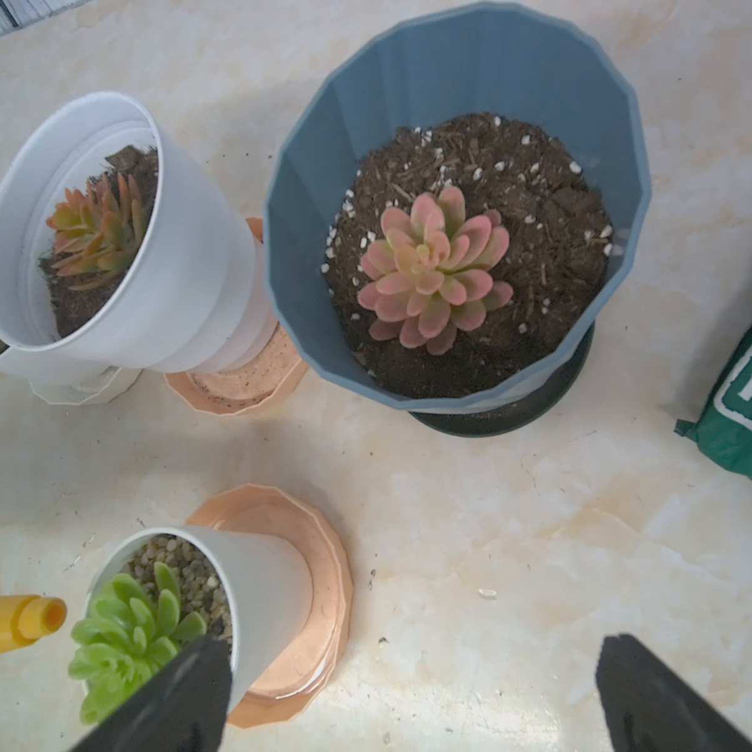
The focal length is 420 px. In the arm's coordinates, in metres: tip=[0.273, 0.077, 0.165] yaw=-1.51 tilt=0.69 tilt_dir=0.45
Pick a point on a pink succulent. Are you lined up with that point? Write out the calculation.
Pink succulent: pixel (434, 291)
Where the gripper would land if it went straight down: (497, 543)
Gap right in the picture ≈ -0.008 m
Gap up in the picture ≈ 0.098 m
Picture right, in the arm's axes = (cos(yaw), sin(yaw)) = (cos(-1.51), sin(-1.51)) = (0.061, -0.998)
Picture up, in the arm's axes = (-sin(yaw), cos(yaw)) = (0.998, 0.061)
Move = gap right × picture right + gap up × picture up = -0.008 × (0.061, -0.998) + 0.098 × (0.998, 0.061) = (0.097, 0.014) m
New position = tip + move = (0.273, 0.077) + (0.097, 0.014) = (0.370, 0.091) m
Distance to move = √(0.097² + 0.014²) = 0.098 m
Lined up (within 0.02 m)? 0.098 ≥ 0.02, so no
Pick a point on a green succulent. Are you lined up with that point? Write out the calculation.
Green succulent: pixel (133, 633)
Where the gripper would land if it went straight down: (497, 543)
Gap right in the picture ≈ -0.137 m
Gap up in the picture ≈ -0.027 m
Picture right, in the arm's axes = (cos(yaw), sin(yaw)) = (cos(-1.51), sin(-1.51)) = (0.061, -0.998)
Picture up, in the arm's axes = (-sin(yaw), cos(yaw)) = (0.998, 0.061)
Move = gap right × picture right + gap up × picture up = -0.137 × (0.061, -0.998) + (-0.027) × (0.998, 0.061) = (-0.035, 0.135) m
New position = tip + move = (0.273, 0.077) + (-0.035, 0.135) = (0.238, 0.212) m
Distance to move = √((-0.035)² + 0.135²) = 0.139 m
Lined up (within 0.02 m)? 0.139 ≥ 0.02, so no
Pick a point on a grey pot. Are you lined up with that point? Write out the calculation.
Grey pot: pixel (501, 58)
Where the gripper would land if it went straight down: (497, 543)
Gap right in the picture ≈ 0.020 m
Gap up in the picture ≈ 0.179 m
Picture right, in the arm's axes = (cos(yaw), sin(yaw)) = (cos(-1.51), sin(-1.51)) = (0.061, -0.998)
Picture up, in the arm's axes = (-sin(yaw), cos(yaw)) = (0.998, 0.061)
Move = gap right × picture right + gap up × picture up = 0.020 × (0.061, -0.998) + 0.179 × (0.998, 0.061) = (0.180, -0.009) m
New position = tip + move = (0.273, 0.077) + (0.180, -0.009) = (0.453, 0.068) m
Distance to move = √(0.180² + (-0.009)²) = 0.180 m
Lined up (within 0.02 m)? 0.180 ≥ 0.02, so no
